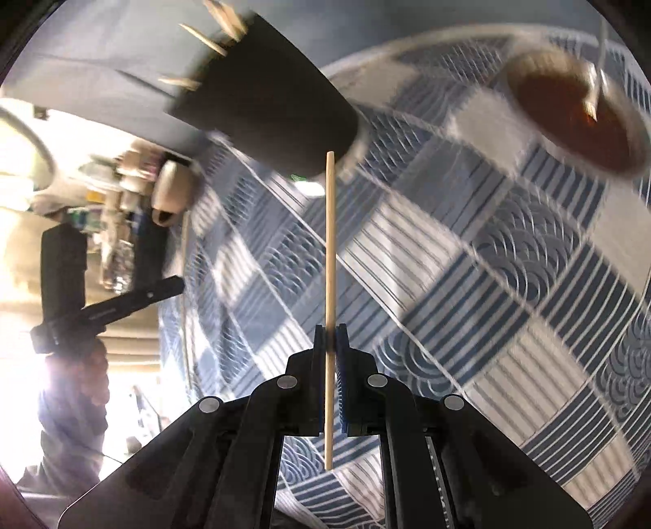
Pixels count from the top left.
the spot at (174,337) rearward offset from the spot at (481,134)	244 millimeters
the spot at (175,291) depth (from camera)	370 millimeters
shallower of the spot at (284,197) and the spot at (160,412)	The spot at (284,197)
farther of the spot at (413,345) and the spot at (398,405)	The spot at (413,345)
